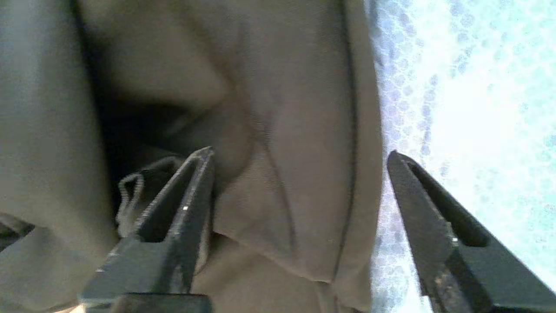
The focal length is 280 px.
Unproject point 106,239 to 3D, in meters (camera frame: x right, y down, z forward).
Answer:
(-0.101, 0.047, 0.161)

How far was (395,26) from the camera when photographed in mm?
152

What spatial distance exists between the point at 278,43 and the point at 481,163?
0.13m

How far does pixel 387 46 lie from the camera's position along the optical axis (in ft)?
0.52

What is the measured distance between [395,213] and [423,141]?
0.162 feet

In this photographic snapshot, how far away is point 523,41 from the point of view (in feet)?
0.44

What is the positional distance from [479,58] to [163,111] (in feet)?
0.58

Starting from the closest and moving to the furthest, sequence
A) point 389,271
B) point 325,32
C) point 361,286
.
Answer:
point 325,32
point 361,286
point 389,271

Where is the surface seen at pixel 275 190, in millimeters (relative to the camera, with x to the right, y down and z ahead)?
(-2, 18, 158)

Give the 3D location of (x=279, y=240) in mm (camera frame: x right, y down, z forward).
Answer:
(0, 46, 157)

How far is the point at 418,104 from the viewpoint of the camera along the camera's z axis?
0.527 ft

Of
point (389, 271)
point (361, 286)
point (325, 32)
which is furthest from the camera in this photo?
point (389, 271)

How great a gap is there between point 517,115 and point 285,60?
12.5cm

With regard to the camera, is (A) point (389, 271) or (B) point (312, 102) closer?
(B) point (312, 102)

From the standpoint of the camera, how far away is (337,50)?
12.9cm

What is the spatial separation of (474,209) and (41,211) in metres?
0.24

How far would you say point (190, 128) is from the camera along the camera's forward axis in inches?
6.65

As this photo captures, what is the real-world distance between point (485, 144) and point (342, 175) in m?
0.09

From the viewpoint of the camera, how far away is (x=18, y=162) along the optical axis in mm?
131

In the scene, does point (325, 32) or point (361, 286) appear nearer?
point (325, 32)

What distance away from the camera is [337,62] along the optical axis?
5.12 inches

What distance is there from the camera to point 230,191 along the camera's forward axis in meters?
0.17

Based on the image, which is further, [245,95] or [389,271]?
[389,271]
